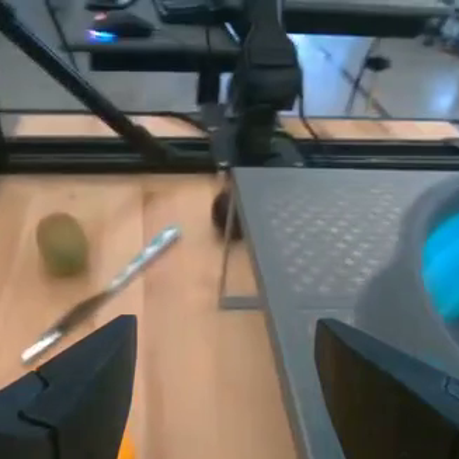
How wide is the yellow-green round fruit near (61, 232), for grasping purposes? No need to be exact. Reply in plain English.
5 cm or so.
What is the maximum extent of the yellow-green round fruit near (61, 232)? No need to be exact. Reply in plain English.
It comes to about 7 cm.
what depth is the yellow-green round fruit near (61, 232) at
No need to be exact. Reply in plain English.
Roughly 46 cm.
